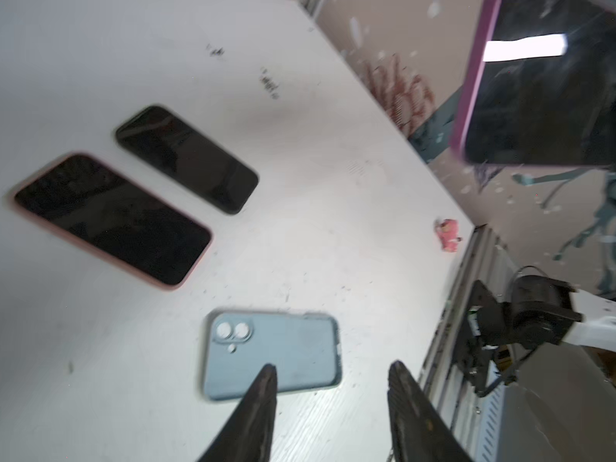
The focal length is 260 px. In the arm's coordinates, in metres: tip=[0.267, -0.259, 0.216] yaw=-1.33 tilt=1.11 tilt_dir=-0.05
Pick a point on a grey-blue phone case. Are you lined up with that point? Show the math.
Grey-blue phone case: pixel (280, 352)
Spot straight below the gripper: (220, 394)
Gap right in the picture ≈ 0.055 m
Gap up in the picture ≈ 0.037 m
Picture right, in the arm's axes = (cos(yaw), sin(yaw)) = (cos(-1.33), sin(-1.33)) = (0.238, -0.971)
Picture up, in the arm's axes = (-sin(yaw), cos(yaw)) = (0.971, 0.238)
Move = gap right · picture right + gap up · picture up = 0.055 · (0.238, -0.971) + 0.037 · (0.971, 0.238) = (0.049, -0.045) m
Target = tip + move = (0.267, -0.259) + (0.049, -0.045) = (0.316, -0.304) m
Length of the move = √(0.049² + (-0.045)²) = 0.067 m
Lined up (within 0.02 m)? 0.067 ≥ 0.02, so no
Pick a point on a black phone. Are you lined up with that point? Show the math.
Black phone: pixel (186, 158)
Spot straight below the gripper: (220, 394)
Gap right in the picture ≈ -0.091 m
Gap up in the picture ≈ 0.226 m
Picture right, in the arm's axes = (cos(yaw), sin(yaw)) = (cos(-1.33), sin(-1.33)) = (0.238, -0.971)
Picture up, in the arm's axes = (-sin(yaw), cos(yaw)) = (0.971, 0.238)
Move = gap right · picture right + gap up · picture up = -0.091 · (0.238, -0.971) + 0.226 · (0.971, 0.238) = (0.198, 0.142) m
Target = tip + move = (0.267, -0.259) + (0.198, 0.142) = (0.465, -0.117) m
Length of the move = √(0.198² + 0.142²) = 0.244 m
Lined up (within 0.02 m)? 0.244 ≥ 0.02, so no
